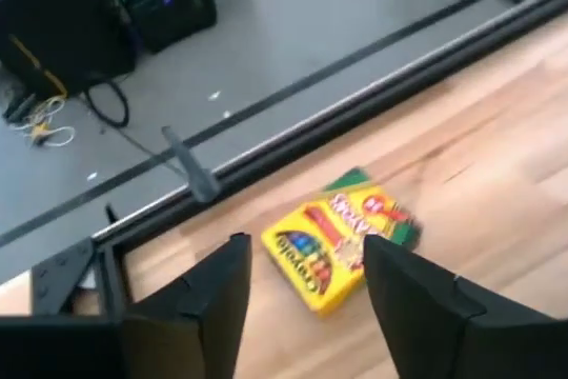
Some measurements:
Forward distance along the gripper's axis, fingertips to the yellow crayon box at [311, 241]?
0.131 m
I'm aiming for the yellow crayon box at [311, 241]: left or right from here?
right
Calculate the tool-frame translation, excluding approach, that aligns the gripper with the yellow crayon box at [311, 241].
0.014 m right and 0.066 m down
